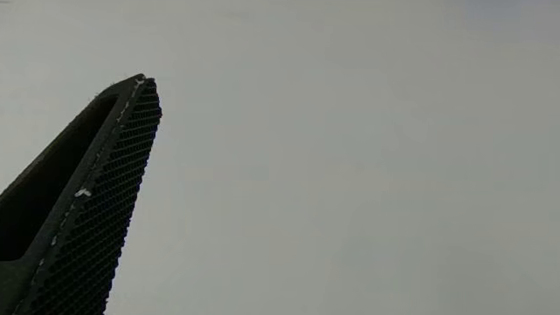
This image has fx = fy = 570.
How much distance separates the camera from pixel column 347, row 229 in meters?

0.277 m

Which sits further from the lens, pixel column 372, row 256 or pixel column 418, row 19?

pixel column 418, row 19

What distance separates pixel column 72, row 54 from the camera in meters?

0.404 m

